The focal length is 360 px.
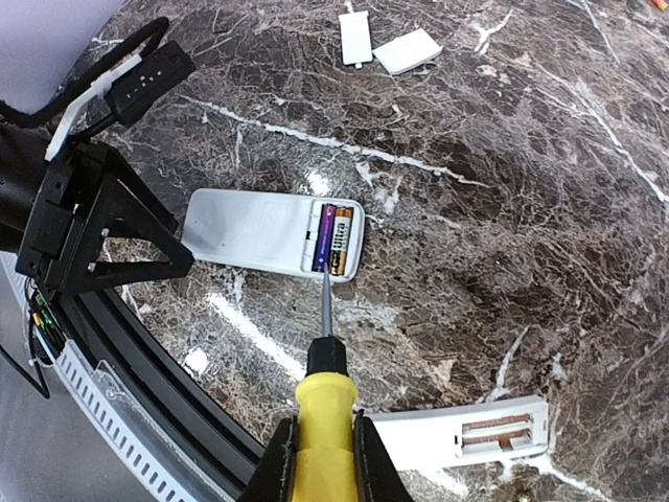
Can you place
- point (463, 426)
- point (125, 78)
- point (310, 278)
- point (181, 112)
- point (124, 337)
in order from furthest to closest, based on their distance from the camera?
point (181, 112), point (124, 337), point (310, 278), point (463, 426), point (125, 78)

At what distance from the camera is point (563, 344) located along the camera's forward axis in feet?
0.642

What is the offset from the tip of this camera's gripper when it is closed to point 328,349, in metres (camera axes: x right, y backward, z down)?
(0.001, -0.017, -0.021)

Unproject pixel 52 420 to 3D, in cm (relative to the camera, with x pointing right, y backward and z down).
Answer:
(-30.1, -28.6, 18.7)

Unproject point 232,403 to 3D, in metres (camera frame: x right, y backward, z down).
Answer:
(-0.068, -0.244, 0.112)

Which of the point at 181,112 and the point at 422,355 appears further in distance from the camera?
the point at 181,112

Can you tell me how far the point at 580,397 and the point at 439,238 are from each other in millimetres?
151

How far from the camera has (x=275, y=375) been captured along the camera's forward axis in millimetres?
240

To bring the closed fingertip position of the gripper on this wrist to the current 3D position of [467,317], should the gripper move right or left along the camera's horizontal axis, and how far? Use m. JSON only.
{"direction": "right", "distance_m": 0.091}

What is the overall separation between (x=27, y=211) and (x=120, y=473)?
25.8cm

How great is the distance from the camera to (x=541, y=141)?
219mm

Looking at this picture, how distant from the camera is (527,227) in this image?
214mm

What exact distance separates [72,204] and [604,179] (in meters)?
0.342

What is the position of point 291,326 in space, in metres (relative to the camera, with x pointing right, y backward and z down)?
(-0.023, -0.243, 0.052)

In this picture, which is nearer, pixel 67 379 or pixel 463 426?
pixel 463 426

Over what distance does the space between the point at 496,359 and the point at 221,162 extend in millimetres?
252

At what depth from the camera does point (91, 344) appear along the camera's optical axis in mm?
286

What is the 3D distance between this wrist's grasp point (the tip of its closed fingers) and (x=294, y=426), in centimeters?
1.5

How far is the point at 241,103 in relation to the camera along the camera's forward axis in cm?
28.3

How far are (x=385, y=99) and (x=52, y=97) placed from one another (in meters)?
0.469

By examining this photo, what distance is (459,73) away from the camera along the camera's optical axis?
241 millimetres

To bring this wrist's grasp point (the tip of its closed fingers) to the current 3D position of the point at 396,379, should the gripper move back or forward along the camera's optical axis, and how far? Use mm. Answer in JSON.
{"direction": "forward", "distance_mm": 127}

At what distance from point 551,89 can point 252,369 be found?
0.312 meters

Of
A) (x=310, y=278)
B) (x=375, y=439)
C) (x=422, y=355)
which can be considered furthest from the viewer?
(x=310, y=278)

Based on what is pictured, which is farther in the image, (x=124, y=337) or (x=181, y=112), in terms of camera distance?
(x=181, y=112)

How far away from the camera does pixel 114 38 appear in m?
0.361

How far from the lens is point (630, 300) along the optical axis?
0.186m
